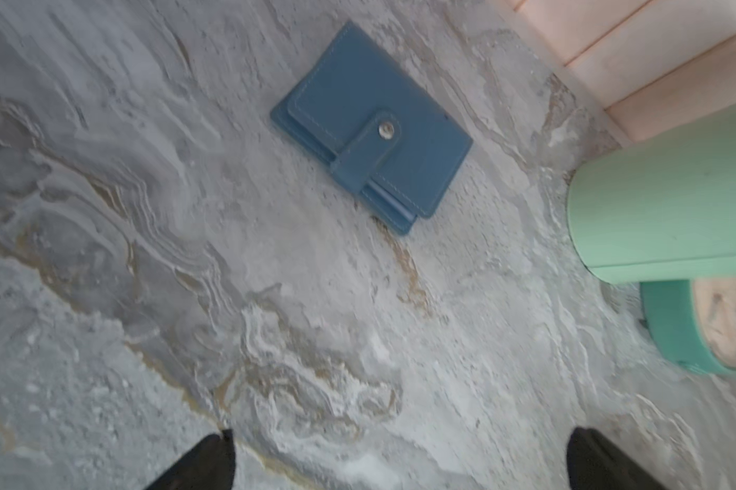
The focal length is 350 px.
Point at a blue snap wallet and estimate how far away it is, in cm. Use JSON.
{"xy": [358, 114], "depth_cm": 20.6}
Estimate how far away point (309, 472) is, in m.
0.185
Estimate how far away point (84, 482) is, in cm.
14.7
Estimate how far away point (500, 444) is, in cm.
23.6
